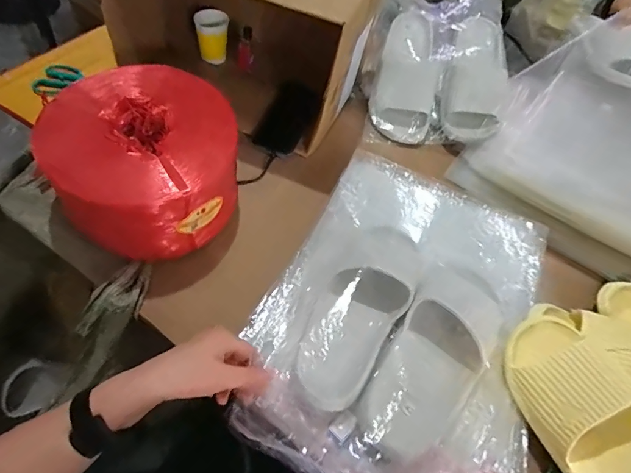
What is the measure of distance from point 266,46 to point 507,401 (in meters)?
0.74

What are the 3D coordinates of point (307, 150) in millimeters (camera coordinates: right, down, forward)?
(-17, -155, 716)

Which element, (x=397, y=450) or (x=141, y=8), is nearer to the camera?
(x=397, y=450)

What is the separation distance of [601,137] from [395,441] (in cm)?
67.3

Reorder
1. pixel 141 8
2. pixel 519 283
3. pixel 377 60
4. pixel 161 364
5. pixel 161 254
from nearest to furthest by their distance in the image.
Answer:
pixel 161 364 < pixel 161 254 < pixel 519 283 < pixel 141 8 < pixel 377 60

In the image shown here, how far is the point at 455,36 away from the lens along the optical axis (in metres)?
0.87

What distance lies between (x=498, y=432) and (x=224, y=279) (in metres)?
0.38

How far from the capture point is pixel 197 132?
51.7cm

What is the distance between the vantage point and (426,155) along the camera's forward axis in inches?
30.00

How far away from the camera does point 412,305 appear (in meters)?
0.49

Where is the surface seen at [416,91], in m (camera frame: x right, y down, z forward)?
(0.185, -0.271, 0.760)

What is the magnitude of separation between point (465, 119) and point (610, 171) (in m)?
0.25

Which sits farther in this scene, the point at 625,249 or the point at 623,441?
the point at 625,249

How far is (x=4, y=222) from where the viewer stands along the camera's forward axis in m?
0.69

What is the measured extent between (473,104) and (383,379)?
570 mm

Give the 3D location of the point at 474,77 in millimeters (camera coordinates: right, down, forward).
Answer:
(294, -299, 773)

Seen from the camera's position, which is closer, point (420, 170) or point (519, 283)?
point (519, 283)

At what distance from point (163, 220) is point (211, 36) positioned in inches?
19.47

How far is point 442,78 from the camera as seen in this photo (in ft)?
2.70

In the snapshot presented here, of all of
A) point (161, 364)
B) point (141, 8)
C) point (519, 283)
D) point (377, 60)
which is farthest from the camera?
point (377, 60)

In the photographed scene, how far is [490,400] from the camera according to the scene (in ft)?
1.59

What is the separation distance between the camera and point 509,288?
58.2 centimetres

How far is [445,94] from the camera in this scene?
0.81 m
